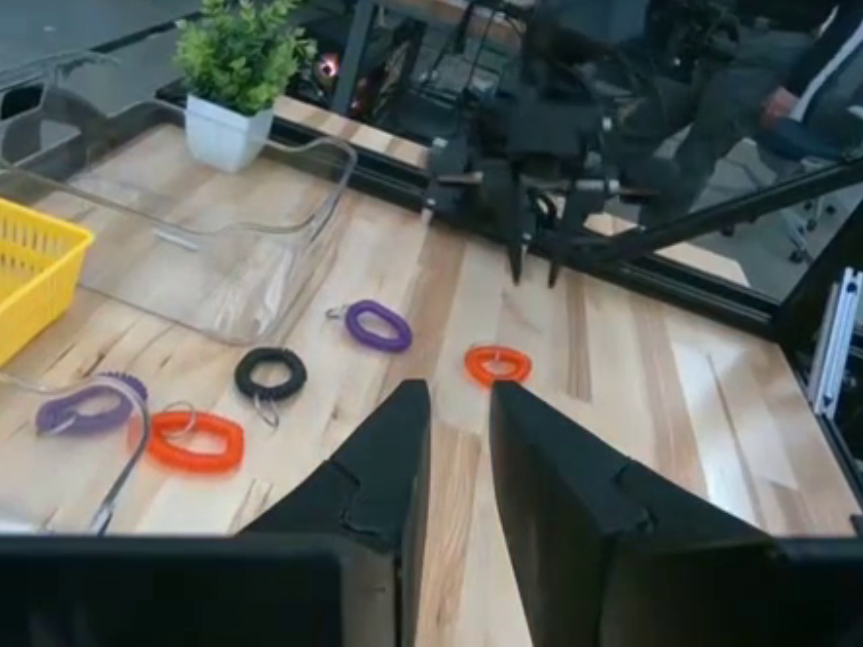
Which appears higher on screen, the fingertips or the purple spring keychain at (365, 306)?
the purple spring keychain at (365, 306)
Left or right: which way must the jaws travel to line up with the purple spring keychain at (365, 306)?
left
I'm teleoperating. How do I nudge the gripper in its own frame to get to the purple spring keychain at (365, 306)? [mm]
45 left / 128 down / 398 forward
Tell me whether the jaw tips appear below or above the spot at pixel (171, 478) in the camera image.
above
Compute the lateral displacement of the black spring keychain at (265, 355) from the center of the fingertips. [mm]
111 left
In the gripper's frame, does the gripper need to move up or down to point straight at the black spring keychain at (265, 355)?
down
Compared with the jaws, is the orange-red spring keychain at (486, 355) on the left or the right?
right
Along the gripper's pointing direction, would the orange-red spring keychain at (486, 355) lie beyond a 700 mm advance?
no
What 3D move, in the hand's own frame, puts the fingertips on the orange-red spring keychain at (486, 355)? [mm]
56 right / 169 down / 390 forward
